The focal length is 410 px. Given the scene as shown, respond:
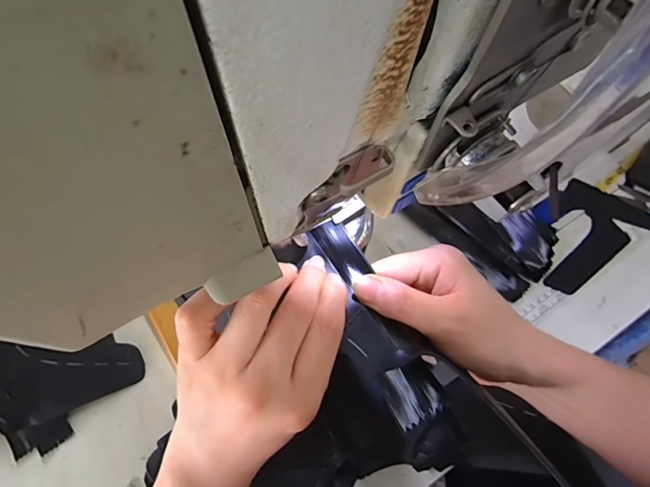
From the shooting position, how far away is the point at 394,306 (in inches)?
9.00

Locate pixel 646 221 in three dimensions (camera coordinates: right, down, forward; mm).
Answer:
(356, -24, 451)

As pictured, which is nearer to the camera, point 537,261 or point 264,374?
point 264,374

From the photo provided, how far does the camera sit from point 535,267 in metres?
0.415

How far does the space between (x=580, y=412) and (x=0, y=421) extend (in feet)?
1.584

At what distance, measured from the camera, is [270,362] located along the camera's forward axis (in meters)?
0.194

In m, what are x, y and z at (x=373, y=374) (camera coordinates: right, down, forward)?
(0.027, 0.072, 0.223)

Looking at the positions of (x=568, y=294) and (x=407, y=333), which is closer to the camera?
(x=407, y=333)

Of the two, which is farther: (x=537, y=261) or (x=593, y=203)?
(x=593, y=203)

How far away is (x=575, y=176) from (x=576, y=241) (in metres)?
0.083

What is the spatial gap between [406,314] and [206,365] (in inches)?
4.28

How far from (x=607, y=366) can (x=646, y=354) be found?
574 mm

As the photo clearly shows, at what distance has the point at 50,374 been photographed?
0.388 metres

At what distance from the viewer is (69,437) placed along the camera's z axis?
1.284 feet

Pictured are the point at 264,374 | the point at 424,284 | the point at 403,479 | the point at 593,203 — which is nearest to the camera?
the point at 264,374

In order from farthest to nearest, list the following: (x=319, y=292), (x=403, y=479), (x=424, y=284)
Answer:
(x=403, y=479), (x=424, y=284), (x=319, y=292)

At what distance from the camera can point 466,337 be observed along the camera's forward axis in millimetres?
225

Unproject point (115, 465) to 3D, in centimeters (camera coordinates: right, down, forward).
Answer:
(-19.4, 20.5, 37.8)

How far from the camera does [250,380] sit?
19.2 centimetres

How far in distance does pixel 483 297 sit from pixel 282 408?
0.426 ft

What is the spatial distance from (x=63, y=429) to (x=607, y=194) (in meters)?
0.626

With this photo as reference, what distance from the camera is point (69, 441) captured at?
1.283ft

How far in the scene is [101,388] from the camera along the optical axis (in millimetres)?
401
